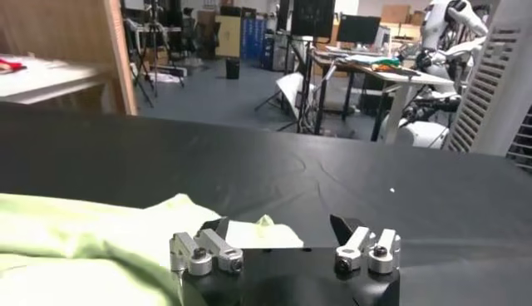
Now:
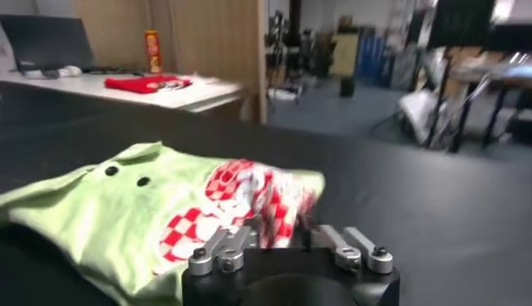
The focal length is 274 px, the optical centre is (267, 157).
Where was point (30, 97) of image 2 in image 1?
out of view
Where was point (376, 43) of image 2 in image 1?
[257, 26]
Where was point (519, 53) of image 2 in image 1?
[361, 42]
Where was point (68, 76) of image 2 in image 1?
out of view
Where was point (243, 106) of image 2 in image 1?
[103, 93]
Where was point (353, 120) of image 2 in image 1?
[238, 102]
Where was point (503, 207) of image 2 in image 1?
[288, 169]
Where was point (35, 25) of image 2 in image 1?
out of view
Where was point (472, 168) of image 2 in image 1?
[281, 141]
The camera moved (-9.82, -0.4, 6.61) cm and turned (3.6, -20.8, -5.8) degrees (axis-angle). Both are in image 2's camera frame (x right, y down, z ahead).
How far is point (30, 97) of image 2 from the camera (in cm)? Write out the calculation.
Same point in image 1: out of view, so can't triangulate
Depth ≈ 83.1 cm
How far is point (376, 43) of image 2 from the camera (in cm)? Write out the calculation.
Same point in image 1: (257, 26)
Lens distortion: small
With the camera's turn undone = (257, 26) rotated by (-3.6, 20.8, 5.8) degrees = (372, 44)
Shift in x = 372 - 376 = -4 px, too small to triangulate
Depth ≈ 683.8 cm
